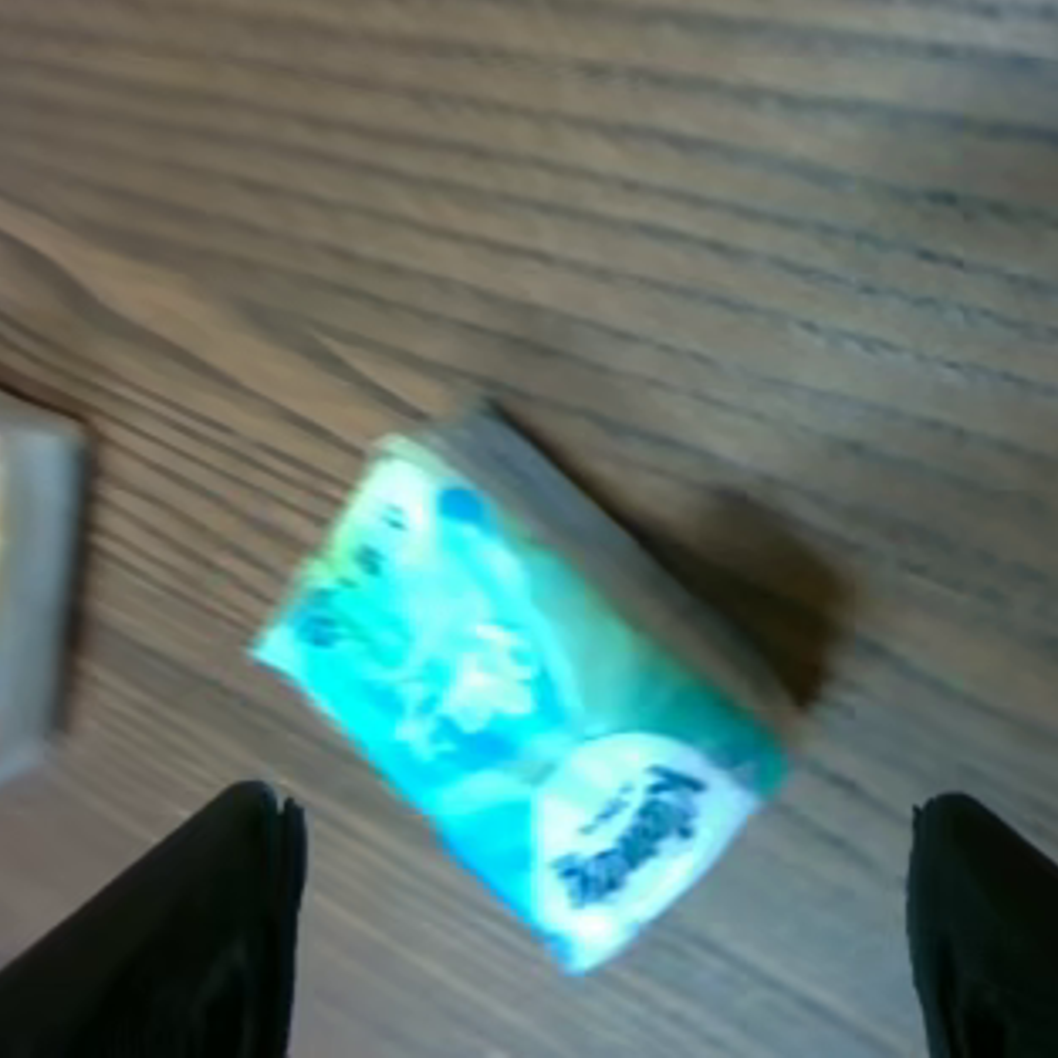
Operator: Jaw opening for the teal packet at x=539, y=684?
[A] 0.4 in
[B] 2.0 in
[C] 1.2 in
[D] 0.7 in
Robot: B
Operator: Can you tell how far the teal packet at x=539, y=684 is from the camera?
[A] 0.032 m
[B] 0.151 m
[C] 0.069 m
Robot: B
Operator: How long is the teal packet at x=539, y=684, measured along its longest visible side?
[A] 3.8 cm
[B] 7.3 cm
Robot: B
